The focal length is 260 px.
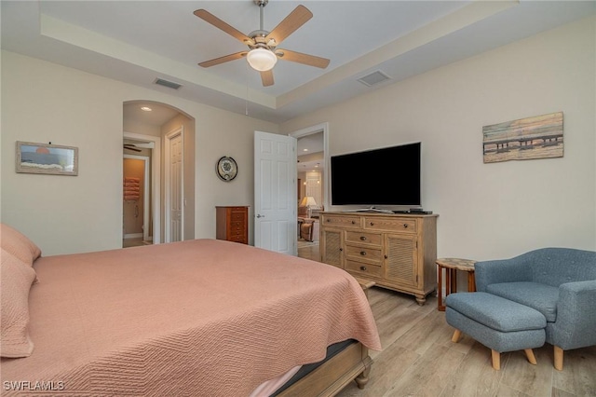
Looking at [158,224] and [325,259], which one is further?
[158,224]

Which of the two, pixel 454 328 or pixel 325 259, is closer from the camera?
pixel 454 328

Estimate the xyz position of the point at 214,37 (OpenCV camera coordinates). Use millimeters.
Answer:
(-891, -1718, 2770)

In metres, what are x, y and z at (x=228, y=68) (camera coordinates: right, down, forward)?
(-0.91, -1.71, 3.41)

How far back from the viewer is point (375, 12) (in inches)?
95.6

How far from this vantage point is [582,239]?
2197mm

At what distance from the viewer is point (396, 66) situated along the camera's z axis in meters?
3.05

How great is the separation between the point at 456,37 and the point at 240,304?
3028 millimetres

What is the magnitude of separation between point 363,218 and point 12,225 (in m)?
3.82

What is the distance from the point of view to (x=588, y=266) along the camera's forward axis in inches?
76.5

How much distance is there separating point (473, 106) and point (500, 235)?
4.57ft

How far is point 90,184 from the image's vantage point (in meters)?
3.16

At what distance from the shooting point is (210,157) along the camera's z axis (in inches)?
168

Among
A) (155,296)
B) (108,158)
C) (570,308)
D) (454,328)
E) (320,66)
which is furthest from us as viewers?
(108,158)

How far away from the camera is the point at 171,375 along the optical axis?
77 cm

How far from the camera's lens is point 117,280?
4.28ft

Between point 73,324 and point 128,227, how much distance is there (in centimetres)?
759

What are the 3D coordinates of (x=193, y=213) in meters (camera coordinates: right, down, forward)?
(-1.67, 0.25, 4.14)

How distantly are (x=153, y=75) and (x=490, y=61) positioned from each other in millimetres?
3843

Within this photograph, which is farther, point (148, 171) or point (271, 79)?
point (148, 171)

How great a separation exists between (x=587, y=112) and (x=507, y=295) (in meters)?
1.71

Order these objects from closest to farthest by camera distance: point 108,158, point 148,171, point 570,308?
point 570,308 → point 108,158 → point 148,171

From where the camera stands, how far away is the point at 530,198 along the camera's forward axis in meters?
2.45
